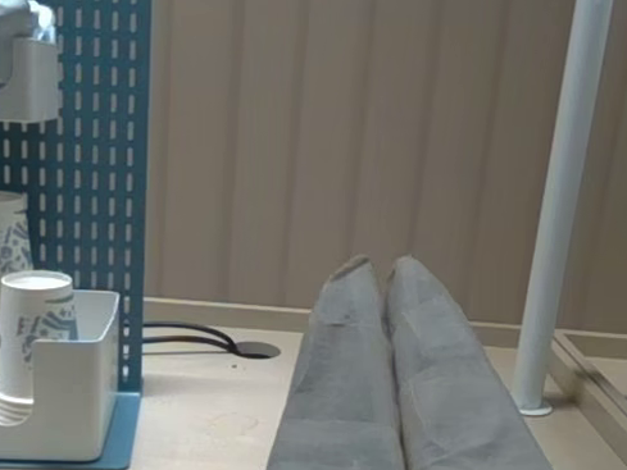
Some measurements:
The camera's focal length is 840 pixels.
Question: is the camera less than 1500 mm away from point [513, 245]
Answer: yes

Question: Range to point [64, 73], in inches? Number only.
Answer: 28.1

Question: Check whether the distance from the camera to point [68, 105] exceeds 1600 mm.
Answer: no

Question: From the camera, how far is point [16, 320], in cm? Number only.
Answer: 61.3

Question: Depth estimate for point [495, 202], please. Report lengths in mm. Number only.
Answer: 1012

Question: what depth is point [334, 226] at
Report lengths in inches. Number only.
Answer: 39.9

